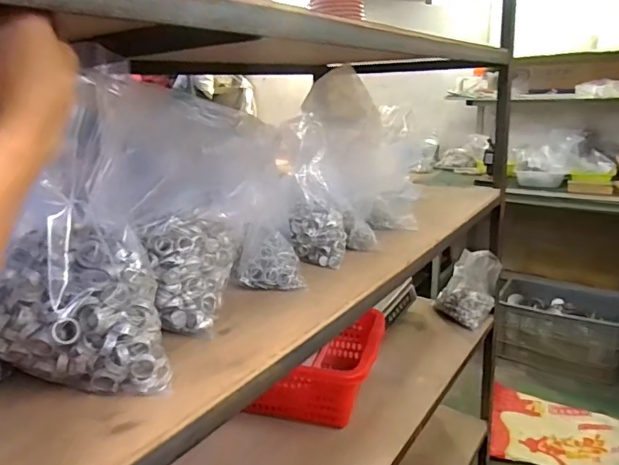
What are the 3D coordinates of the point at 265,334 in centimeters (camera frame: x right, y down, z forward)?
(-5.6, 13.0, 61.3)

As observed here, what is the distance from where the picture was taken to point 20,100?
0.313 m

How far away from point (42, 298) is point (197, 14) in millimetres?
308

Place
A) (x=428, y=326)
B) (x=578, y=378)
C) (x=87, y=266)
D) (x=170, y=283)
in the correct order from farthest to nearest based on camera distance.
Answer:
(x=578, y=378) → (x=428, y=326) → (x=170, y=283) → (x=87, y=266)

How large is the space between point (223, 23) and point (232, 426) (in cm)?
82.6

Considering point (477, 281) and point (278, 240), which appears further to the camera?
point (477, 281)

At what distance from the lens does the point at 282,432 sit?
0.995 metres

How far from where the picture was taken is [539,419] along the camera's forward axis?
5.976 ft

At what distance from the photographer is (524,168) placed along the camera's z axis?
2.449m

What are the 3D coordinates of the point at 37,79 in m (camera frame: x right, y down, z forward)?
(-0.178, -0.100, 0.316)

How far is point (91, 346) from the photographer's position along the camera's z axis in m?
0.471

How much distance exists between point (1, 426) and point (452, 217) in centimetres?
93.3

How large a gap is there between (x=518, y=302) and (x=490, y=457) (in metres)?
1.027

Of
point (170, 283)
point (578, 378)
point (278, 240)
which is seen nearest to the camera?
point (170, 283)

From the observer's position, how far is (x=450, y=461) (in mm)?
1336

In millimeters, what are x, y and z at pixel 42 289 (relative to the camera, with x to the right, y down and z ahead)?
(-267, 57, 481)

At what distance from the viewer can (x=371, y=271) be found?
805mm

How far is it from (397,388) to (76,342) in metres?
0.775

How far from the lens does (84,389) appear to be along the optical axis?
50.3 centimetres

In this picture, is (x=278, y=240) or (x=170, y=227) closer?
(x=170, y=227)

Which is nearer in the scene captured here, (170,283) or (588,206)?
(170,283)

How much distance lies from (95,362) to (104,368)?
0.036 ft

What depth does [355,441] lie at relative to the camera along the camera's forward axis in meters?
0.939
